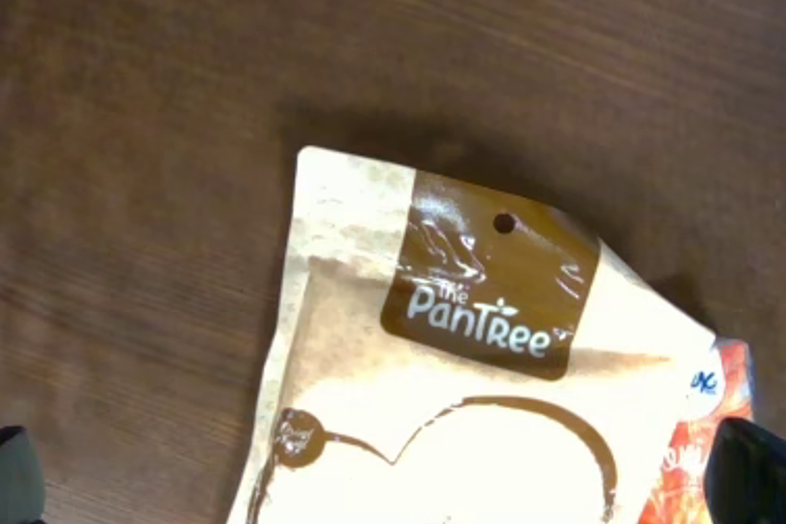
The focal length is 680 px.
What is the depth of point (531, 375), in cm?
24.3
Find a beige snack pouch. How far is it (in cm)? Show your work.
Pixel: (481, 358)
Opposite edges: (264, 370), (661, 450)
Span in the image = sqrt((661 - 264)^2 + (450 - 370)^2) = 405 px
True span: about 15.1 cm
Distance = focal length * true span / span in the image = 680 * 15.1 / 405 = 25.4 cm
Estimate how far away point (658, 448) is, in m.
0.241
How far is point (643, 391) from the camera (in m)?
0.240
